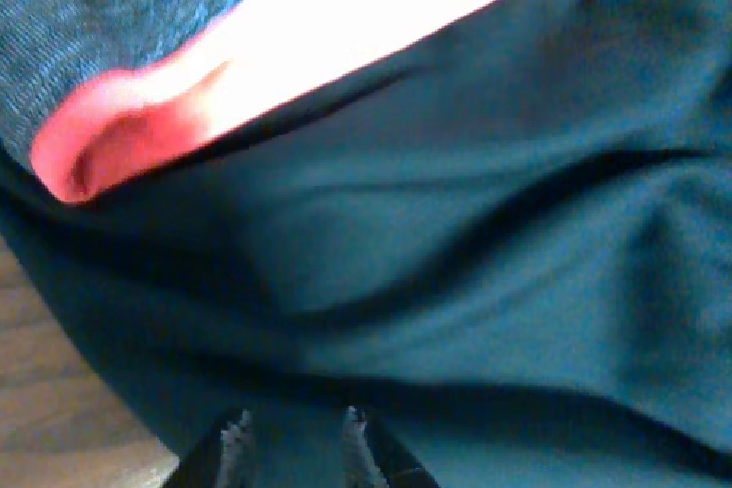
To face the black fabric at pixel (451, 252) head-on, the hand should translate 0.05 meters right and 0.01 meters up.
In this image, the depth of the black fabric at pixel (451, 252) is roughly 0.15 meters.
